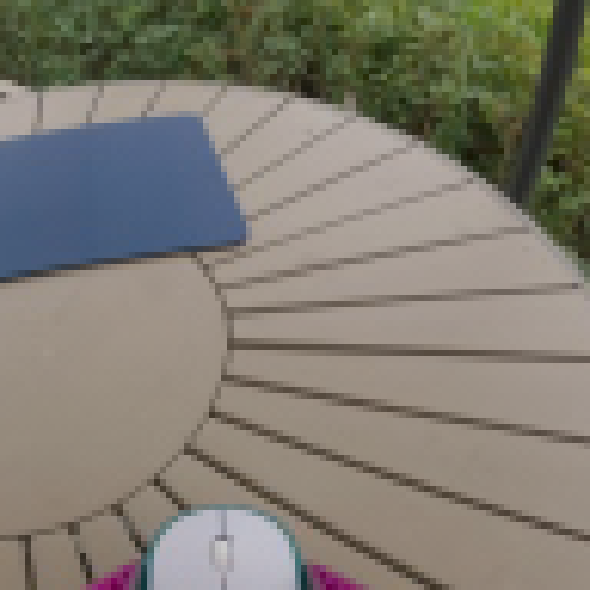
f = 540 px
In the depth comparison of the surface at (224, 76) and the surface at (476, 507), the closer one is the surface at (476, 507).
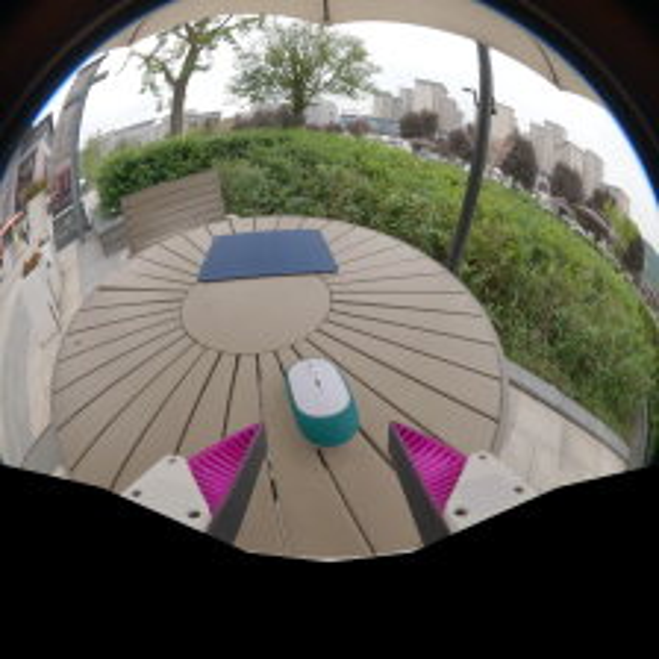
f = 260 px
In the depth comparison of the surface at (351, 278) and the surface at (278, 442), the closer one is the surface at (278, 442).
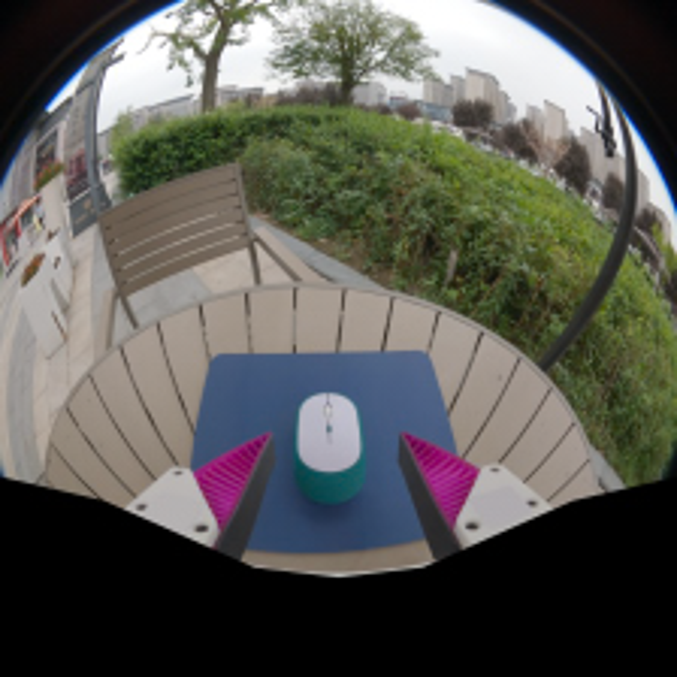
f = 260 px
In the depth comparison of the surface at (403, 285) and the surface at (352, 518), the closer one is the surface at (352, 518).
